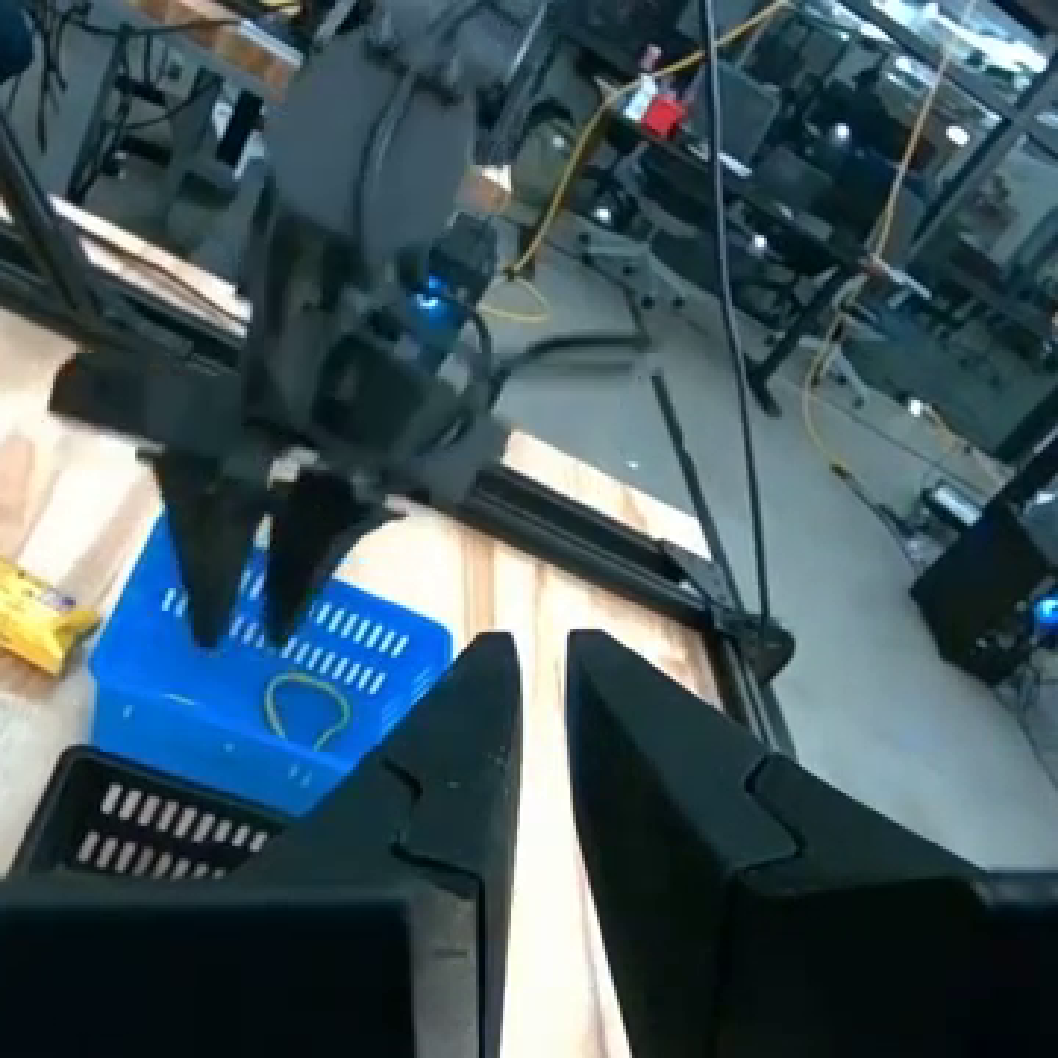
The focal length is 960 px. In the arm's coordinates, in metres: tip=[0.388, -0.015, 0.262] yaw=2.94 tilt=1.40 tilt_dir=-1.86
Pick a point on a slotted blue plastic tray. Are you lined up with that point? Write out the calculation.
Slotted blue plastic tray: pixel (177, 718)
Where the gripper would land if lowered vertically: below the picture
Error right in the picture ~ -0.026 m
Error up in the picture ~ 0.184 m
Picture right, in the arm's axes = (cos(yaw), sin(yaw)) = (cos(2.94), sin(2.94)) = (-0.980, 0.200)
Picture up, in the arm's axes = (-sin(yaw), cos(yaw)) = (-0.200, -0.980)
Move = error right * picture right + error up * picture up = -0.026 * (-0.980, 0.200) + 0.184 * (-0.200, -0.980) = (-0.011, -0.186) m
New position = tip + move = (0.388, -0.015) + (-0.011, -0.186) = (0.377, -0.201) m
Length of the move = sqrt((-0.011)**2 + (-0.186)**2) = 0.186 m
Lined up (within 0.02 m)? 0.186 >= 0.02, so no
